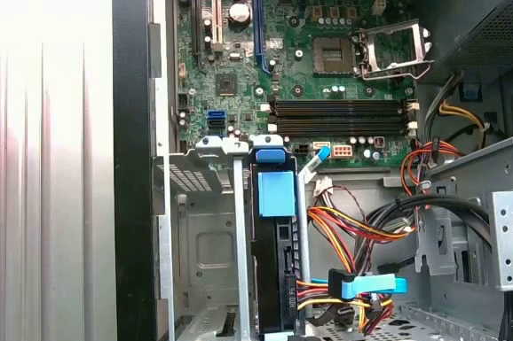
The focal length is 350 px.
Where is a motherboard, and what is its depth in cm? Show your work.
Pixel: (267, 66)
Endpoints: (177, 84), (414, 84)
Size in pixels = 414 - 177 = 237 px
Real size ≈ 24.7 cm
Distance = focal length × real size / size in pixels = 350 × 24.7 / 237 = 36.5 cm
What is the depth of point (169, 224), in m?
0.19
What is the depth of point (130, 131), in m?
0.18
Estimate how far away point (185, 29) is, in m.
0.36
